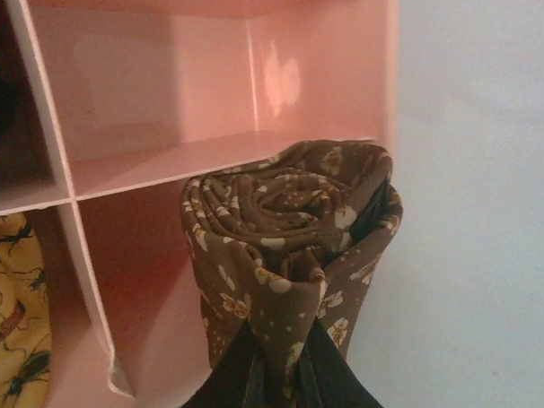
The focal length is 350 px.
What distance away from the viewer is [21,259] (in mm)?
106

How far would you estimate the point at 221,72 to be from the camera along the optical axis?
0.574 ft

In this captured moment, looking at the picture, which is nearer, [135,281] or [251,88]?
[135,281]

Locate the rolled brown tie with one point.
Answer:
(284,234)

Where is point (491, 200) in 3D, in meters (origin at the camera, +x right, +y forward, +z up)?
(0.142, 0.225, 0.002)

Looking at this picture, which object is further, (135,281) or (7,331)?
(135,281)

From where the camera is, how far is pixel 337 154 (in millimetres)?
123

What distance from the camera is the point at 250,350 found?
6.9cm

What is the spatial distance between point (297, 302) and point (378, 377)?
0.980 ft

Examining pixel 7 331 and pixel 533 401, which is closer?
pixel 7 331

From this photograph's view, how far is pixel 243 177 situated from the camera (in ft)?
0.409

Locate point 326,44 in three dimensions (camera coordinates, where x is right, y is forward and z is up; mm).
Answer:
(23, 150, 68)

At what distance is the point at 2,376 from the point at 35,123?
85mm

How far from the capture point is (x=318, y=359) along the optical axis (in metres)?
0.064

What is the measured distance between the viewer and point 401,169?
10.65 inches

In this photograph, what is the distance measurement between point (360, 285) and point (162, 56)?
0.427ft

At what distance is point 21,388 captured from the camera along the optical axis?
0.313ft

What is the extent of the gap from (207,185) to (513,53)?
0.200 meters
